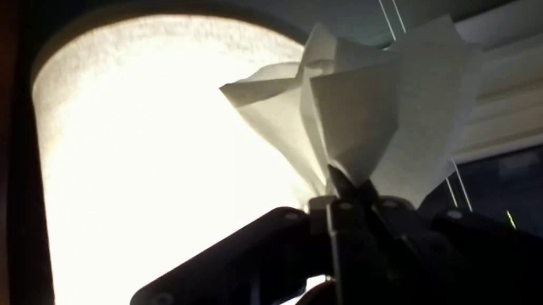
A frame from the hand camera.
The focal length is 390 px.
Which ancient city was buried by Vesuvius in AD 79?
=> Pompeii (along with Herculaneum)
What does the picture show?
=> A black gripper holds a crumpled white tissue-like sheet in front of a large, brightly glowing shape that looks like a lampshade.
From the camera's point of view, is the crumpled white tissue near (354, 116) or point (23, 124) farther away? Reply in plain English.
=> point (23, 124)
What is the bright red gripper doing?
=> The gripper is black, not bright red, and it is holding a crumpled white tissue-like sheet.
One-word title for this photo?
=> Grasp
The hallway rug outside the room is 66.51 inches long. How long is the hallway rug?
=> The hallway rug is 66.51 inches long.
